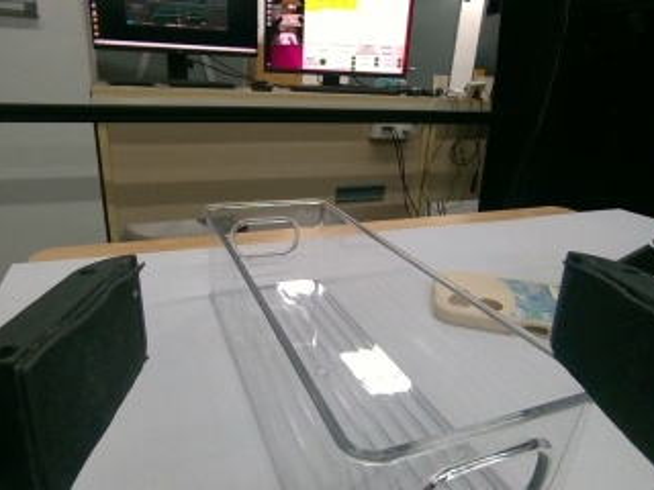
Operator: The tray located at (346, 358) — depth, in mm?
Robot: 283 mm, roughly.
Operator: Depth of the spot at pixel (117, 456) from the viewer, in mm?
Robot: About 204 mm from the camera.
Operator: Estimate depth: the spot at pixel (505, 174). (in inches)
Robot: Maybe 62.8 in.
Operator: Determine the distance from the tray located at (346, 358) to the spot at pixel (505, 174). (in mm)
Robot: Looks like 1484 mm.
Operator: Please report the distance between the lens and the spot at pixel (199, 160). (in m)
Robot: 1.436 m.
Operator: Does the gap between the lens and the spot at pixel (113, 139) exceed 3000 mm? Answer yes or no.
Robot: no
